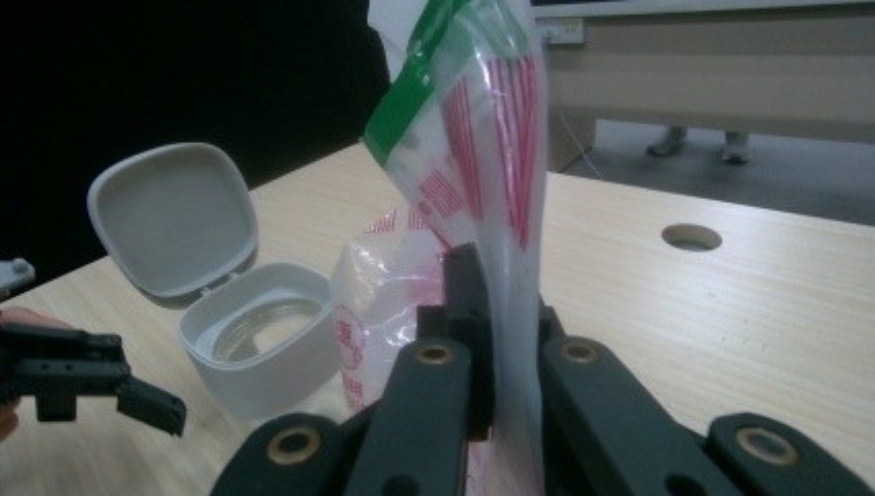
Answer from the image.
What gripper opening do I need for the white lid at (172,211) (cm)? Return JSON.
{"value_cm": 7.5}
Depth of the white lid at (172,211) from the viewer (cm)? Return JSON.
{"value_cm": 23.4}
